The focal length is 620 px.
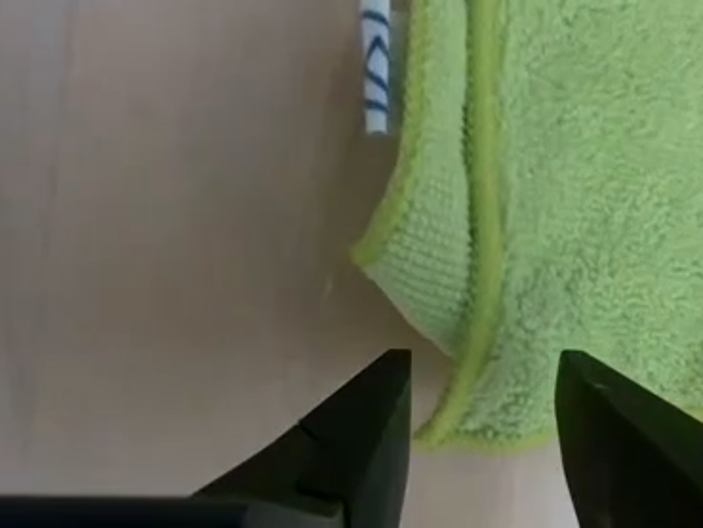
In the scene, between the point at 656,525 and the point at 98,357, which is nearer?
the point at 656,525

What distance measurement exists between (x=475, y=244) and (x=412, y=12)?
4.1 cm

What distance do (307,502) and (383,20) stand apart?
6.8 centimetres

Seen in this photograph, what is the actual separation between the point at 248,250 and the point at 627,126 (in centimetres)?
8.2

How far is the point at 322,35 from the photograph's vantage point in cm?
10.3

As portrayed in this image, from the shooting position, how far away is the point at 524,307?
11.8 centimetres

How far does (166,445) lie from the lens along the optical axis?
10.6 cm

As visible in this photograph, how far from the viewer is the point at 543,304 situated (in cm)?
12.0

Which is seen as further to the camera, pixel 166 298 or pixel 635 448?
pixel 166 298

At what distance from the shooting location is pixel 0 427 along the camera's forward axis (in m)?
0.097

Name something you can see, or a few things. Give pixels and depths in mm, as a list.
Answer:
- lime green towel (654, 170): 129 mm

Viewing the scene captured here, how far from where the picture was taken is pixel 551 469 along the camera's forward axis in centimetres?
14.2

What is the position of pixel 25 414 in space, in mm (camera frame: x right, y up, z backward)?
(-48, -22, -97)

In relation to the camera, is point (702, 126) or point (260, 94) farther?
point (702, 126)

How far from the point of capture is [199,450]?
0.108 meters

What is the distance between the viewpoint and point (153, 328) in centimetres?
10.2

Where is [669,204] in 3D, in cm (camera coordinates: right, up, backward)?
(7.3, 1.4, -13.2)
